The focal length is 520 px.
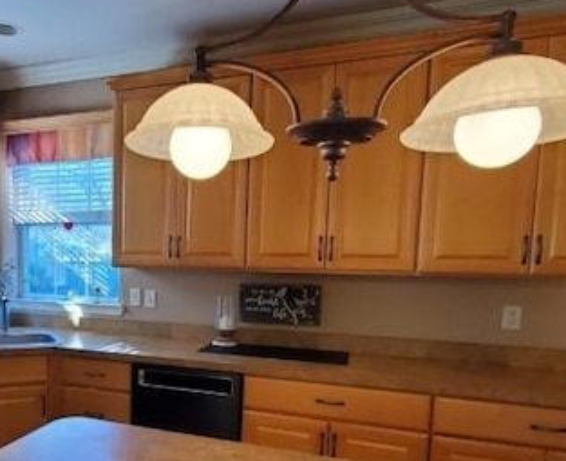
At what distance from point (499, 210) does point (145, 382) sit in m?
1.89

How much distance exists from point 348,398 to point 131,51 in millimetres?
2433

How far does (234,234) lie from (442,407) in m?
1.34

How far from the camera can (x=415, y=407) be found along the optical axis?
231 cm

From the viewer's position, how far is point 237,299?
10.3 feet

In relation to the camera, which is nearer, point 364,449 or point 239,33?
point 364,449

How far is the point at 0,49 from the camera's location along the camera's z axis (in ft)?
10.6

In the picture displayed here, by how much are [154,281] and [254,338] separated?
763mm

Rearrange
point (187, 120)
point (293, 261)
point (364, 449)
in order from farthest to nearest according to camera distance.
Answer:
point (293, 261) → point (364, 449) → point (187, 120)

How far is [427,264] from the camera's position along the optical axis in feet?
8.57

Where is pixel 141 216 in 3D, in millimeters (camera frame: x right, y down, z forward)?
(-839, -72, 3020)

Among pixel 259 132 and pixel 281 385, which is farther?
pixel 281 385

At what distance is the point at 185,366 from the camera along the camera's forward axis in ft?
8.35

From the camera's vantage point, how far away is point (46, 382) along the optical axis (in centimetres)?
272

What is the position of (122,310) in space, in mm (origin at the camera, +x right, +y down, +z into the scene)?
(-1083, 538, 3335)

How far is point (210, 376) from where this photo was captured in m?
2.52

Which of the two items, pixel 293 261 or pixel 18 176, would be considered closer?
pixel 293 261

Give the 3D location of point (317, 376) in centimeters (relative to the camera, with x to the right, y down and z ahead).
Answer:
(15, 69, 240)

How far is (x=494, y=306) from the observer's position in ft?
9.21

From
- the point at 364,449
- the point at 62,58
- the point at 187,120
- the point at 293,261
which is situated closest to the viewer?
the point at 187,120

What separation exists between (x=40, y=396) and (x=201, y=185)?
1501 mm

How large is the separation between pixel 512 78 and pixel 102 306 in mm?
2953

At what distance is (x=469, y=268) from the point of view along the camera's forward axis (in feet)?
8.44
